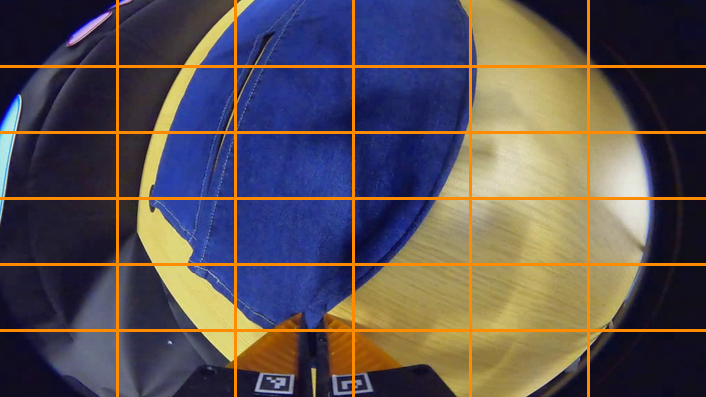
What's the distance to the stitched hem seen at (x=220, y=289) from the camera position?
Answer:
16.3 centimetres
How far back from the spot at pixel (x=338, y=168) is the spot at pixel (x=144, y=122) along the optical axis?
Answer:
13.4 centimetres
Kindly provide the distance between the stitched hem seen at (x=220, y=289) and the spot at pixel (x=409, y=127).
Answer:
21.0 centimetres
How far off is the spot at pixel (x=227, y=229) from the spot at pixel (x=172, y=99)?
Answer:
33.3 centimetres
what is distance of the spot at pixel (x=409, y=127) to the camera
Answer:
10.9 centimetres
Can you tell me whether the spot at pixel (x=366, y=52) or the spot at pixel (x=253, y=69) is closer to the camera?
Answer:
the spot at pixel (x=366, y=52)
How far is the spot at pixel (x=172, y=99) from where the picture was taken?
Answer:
26.1 centimetres
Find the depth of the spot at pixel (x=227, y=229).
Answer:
15.6 centimetres
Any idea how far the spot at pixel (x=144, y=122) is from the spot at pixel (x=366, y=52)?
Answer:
42.3 centimetres
